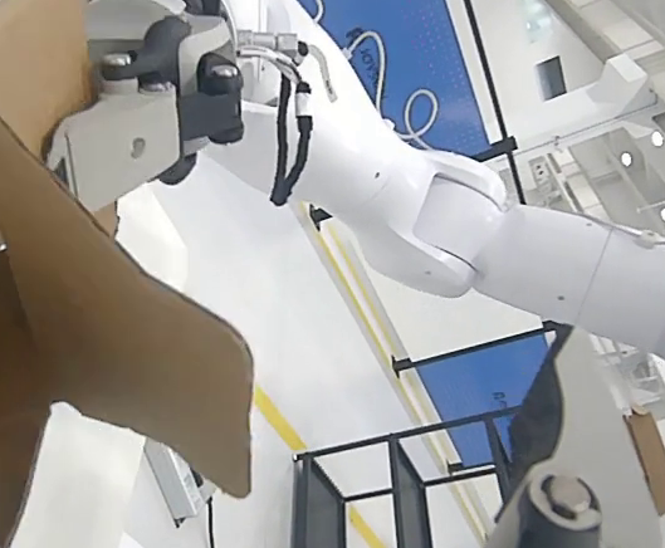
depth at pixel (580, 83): 6.0 meters
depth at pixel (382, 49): 2.9 meters
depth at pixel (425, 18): 2.8 meters
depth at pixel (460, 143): 3.2 meters
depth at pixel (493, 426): 2.1 meters
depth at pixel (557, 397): 0.1 meters
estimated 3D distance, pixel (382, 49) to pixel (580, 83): 3.8 meters
